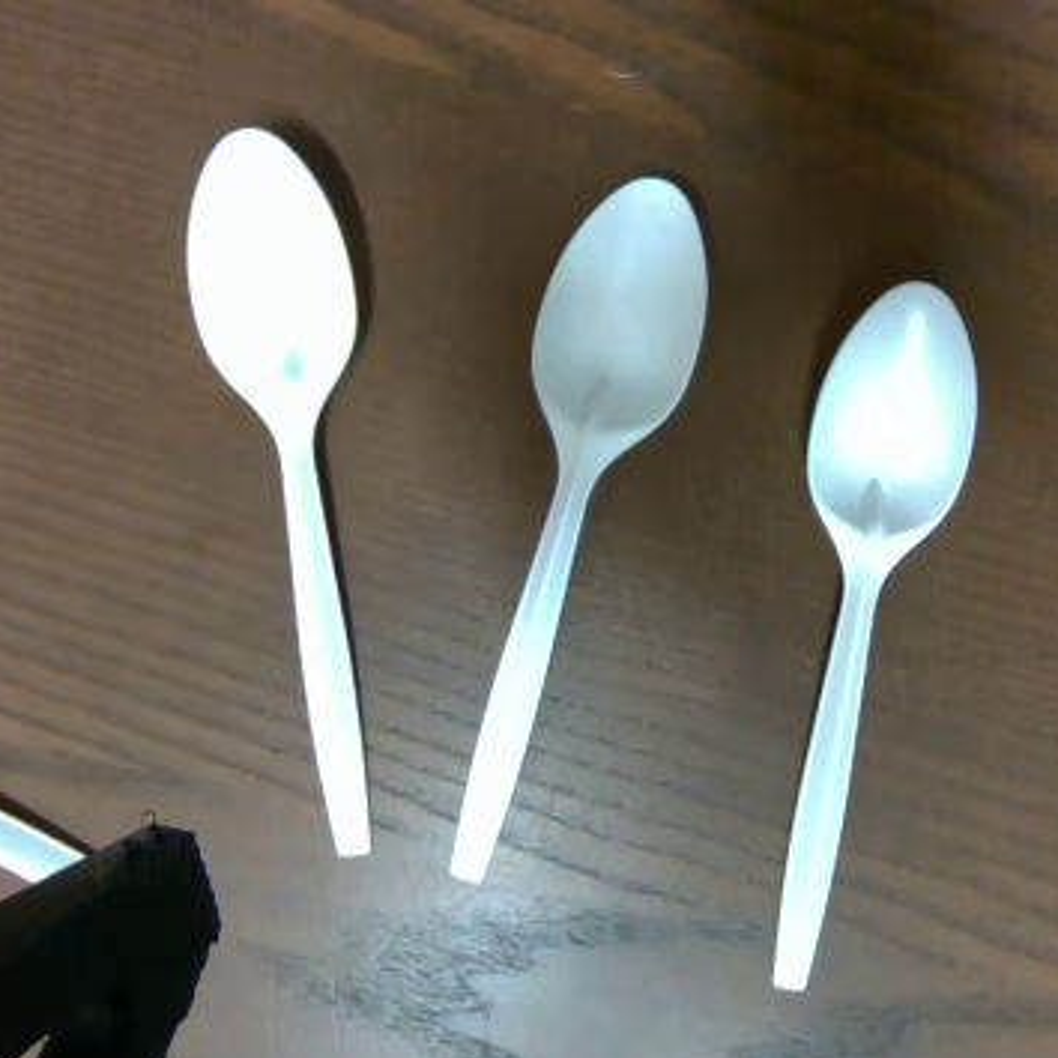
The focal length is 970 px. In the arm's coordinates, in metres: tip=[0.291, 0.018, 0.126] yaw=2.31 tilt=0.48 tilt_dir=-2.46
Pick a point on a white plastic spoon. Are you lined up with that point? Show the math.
White plastic spoon: pixel (267, 258)
Going straight down, the gripper lands at: (629, 691)
Gap right in the image ≈ -0.084 m
Gap up in the image ≈ 0.099 m
Image right, in the arm's axes = (cos(yaw), sin(yaw)) = (cos(2.31), sin(2.31)) = (-0.674, 0.739)
Image up, in the arm's axes = (-sin(yaw), cos(yaw)) = (-0.739, -0.674)
Move = gap right × image right + gap up × image up = -0.084 × (-0.674, 0.739) + 0.099 × (-0.739, -0.674) = (-0.017, -0.129) m
Target = tip + move = (0.291, 0.018) + (-0.017, -0.129) = (0.274, -0.111) m
Distance to move = √((-0.017)² + (-0.129)²) = 0.130 m
Lined up (within 0.02 m)? 0.130 ≥ 0.02, so no
